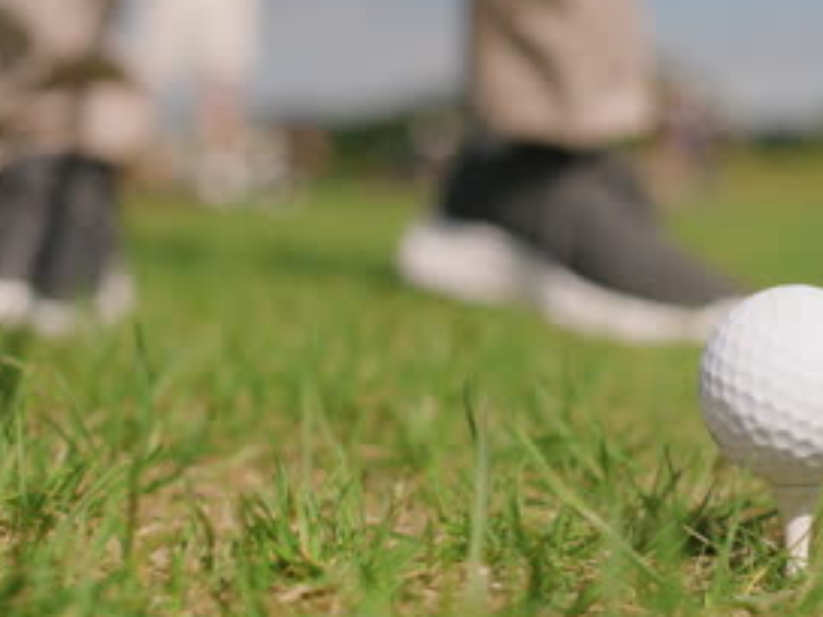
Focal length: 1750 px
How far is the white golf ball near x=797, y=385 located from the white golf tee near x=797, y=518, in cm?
Best guess: 2.8 cm.
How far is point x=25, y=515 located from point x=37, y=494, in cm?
Best guess: 0.5 cm.
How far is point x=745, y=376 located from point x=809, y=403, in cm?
Best guess: 1.6 cm.
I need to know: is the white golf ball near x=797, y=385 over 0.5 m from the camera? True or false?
False.
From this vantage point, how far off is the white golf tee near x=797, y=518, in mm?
The white golf tee near x=797, y=518 sits about 372 mm away.
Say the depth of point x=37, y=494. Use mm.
Looks like 373 mm.
